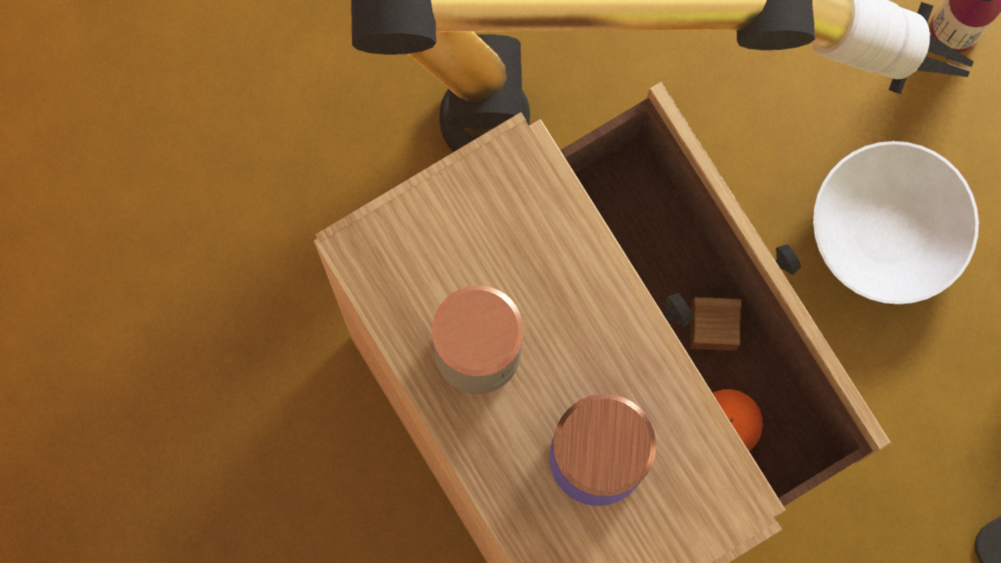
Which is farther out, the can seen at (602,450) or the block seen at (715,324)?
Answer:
block
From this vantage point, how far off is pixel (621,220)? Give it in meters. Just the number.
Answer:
2.15
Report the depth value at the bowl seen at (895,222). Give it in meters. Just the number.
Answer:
2.44
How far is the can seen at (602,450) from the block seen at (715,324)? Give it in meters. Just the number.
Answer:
0.39
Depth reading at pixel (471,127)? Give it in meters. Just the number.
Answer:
2.32
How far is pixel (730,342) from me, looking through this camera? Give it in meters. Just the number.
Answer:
2.10
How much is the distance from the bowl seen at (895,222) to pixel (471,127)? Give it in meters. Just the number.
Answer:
0.45
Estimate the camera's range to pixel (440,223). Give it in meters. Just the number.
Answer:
1.87
